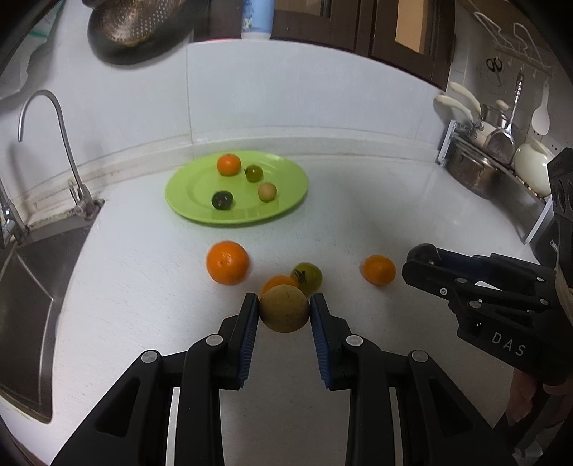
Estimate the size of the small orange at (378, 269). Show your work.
Physical size ≈ 3.1 cm
Edge pixels: (371, 284), (385, 256)
Apparent size = √((385 - 371)² + (284 - 256)²) = 31 px
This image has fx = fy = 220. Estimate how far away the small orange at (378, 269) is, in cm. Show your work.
Depth = focal length · physical size / apparent size = 220 · 3.1 / 31 = 22.0 cm
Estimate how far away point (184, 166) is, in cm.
34.2
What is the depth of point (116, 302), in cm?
17.5
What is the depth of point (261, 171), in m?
0.334
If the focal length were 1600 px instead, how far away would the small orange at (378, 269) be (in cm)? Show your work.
Depth = focal length · physical size / apparent size = 1600 · 3.1 / 31 = 160.0 cm
